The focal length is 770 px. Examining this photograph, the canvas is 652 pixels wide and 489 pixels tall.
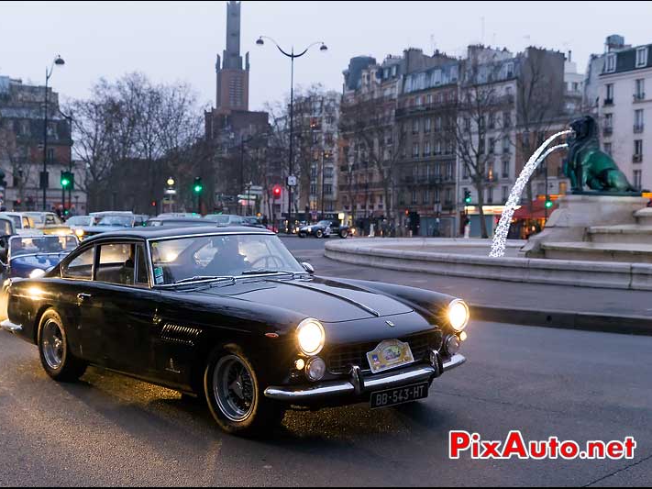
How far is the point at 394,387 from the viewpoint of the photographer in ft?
16.5

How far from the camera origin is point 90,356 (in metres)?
6.41

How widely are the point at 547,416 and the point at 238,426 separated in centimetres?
235

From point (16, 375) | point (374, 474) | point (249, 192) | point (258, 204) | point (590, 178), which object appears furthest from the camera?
point (258, 204)

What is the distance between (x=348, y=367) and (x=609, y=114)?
7122 centimetres

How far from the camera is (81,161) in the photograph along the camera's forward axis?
244ft

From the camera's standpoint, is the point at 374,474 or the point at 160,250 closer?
the point at 374,474

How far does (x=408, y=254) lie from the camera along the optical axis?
2036 cm

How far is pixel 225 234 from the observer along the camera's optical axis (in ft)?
21.2

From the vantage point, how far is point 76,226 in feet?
107

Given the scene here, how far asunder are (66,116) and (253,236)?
5864 centimetres

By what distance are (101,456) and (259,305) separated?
1357mm

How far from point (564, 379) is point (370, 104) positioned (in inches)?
2637

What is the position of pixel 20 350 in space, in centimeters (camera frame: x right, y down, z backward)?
(-334, 115, -837)

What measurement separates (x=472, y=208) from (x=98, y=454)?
76.3 m

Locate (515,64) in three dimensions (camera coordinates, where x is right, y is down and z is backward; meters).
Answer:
(18.55, -17.57, -74.91)

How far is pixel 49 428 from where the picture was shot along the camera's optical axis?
17.0 ft

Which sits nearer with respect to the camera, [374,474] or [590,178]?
[374,474]

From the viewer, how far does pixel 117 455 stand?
15.2ft

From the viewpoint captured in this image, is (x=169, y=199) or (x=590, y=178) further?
(x=169, y=199)

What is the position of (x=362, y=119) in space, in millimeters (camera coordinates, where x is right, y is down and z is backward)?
(3496, -11886, -73006)

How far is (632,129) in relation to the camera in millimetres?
68111

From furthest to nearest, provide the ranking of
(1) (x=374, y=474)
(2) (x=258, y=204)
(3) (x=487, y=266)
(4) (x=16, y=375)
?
(2) (x=258, y=204) > (3) (x=487, y=266) > (4) (x=16, y=375) > (1) (x=374, y=474)
